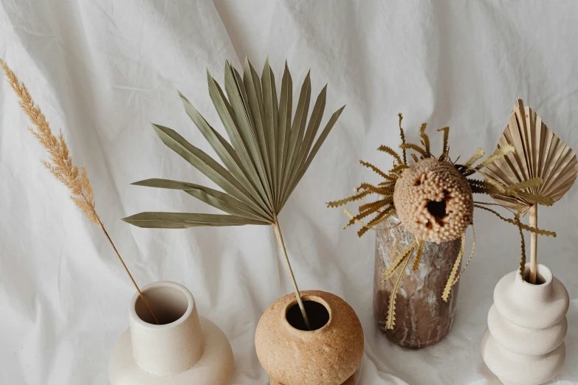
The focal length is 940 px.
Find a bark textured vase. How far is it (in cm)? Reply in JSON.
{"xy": [415, 288], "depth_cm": 119.0}
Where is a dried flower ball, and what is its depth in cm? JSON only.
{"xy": [434, 200], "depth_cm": 98.8}
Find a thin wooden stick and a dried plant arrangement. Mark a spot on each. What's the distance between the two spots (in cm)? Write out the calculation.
Thin wooden stick: pixel (291, 271), depth ~ 111.1 cm
Dried plant arrangement: pixel (247, 154), depth ~ 107.8 cm
Offset in the image plane ~ 14.7 cm
Depth offset = 111.1 - 107.8 = 3.3 cm
Total distance = sqrt(offset in the image plane**2 + depth offset**2) = sqrt(14.7**2 + 3.3**2) = 15.1 cm
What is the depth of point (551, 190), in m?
1.090
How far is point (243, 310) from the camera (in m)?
1.327
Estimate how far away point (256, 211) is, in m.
1.091
